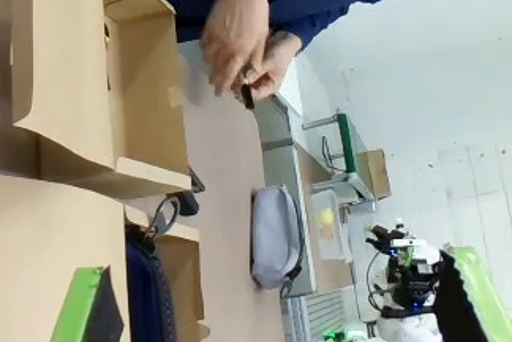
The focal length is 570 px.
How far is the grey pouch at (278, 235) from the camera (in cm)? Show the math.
True span ~ 21.0 cm
Edge pixels: (278, 187), (278, 287)
Apparent span = 287 - 187 = 100 px
Depth = focal length * true span / apparent span = 570 * 21.0 / 100 = 119.7 cm
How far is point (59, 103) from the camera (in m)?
0.403
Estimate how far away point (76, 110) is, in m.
0.437
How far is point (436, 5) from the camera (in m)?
3.434
